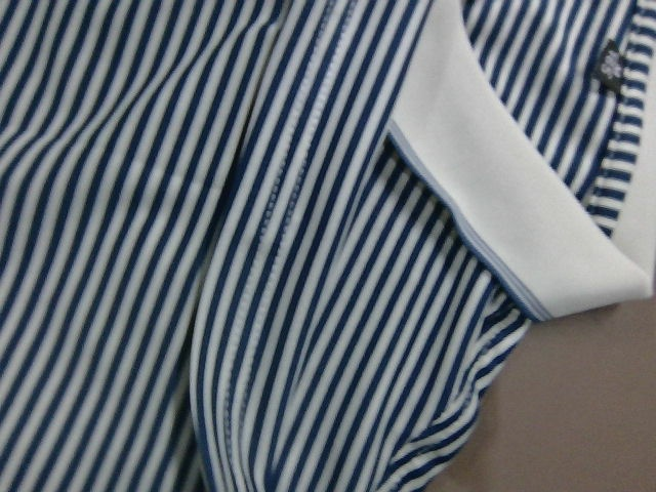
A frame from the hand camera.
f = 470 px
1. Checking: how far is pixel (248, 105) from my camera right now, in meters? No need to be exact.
~0.16 meters
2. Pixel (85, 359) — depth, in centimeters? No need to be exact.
~15 centimeters
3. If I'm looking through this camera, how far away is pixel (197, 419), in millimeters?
~147 millimeters
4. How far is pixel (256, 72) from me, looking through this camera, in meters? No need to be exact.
~0.16 meters
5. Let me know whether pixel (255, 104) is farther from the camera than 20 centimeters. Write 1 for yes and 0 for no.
0
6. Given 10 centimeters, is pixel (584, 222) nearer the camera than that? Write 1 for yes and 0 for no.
0
